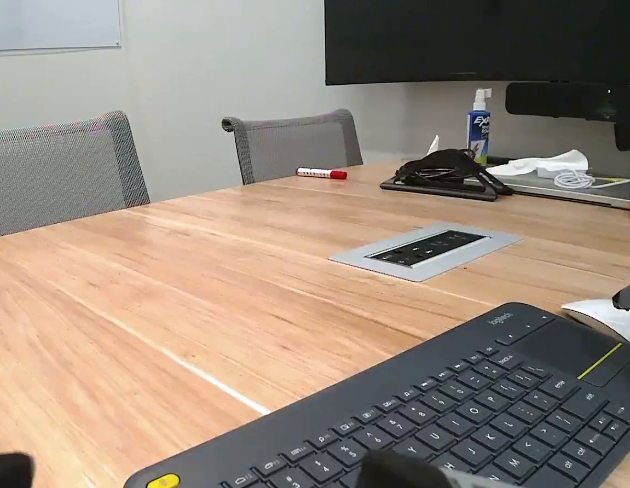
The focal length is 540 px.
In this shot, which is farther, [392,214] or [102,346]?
[392,214]

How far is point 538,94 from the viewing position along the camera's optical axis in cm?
128.1

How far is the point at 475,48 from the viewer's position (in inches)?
54.75

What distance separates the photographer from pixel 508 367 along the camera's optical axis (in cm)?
34.1

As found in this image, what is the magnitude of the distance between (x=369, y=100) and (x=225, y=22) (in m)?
0.769

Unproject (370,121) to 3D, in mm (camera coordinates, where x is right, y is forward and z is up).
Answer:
(186, 1793, 394)

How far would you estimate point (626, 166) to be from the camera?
131.3 centimetres

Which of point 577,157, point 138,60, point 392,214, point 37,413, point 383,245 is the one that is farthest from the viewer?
point 138,60

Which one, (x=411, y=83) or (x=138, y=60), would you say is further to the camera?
(x=138, y=60)

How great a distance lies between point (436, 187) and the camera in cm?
110.1

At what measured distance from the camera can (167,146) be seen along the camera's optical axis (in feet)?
8.573

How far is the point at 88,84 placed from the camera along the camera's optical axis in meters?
2.590

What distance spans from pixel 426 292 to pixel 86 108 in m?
2.530

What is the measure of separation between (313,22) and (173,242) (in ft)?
4.530

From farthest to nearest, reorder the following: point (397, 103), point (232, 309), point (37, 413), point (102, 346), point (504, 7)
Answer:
point (397, 103) > point (504, 7) > point (232, 309) > point (102, 346) > point (37, 413)

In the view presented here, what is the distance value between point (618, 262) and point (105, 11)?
2673 millimetres

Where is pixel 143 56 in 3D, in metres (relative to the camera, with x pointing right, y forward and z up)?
(-0.817, 2.598, 0.951)

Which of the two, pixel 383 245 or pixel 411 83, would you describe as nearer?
pixel 383 245

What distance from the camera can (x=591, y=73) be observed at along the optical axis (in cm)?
122.3

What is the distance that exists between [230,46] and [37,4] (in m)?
1.026

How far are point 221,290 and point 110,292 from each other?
11.6 cm

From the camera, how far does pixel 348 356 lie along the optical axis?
1.284ft

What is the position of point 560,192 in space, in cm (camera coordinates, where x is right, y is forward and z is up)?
(43.8, 100.3, 9.3)
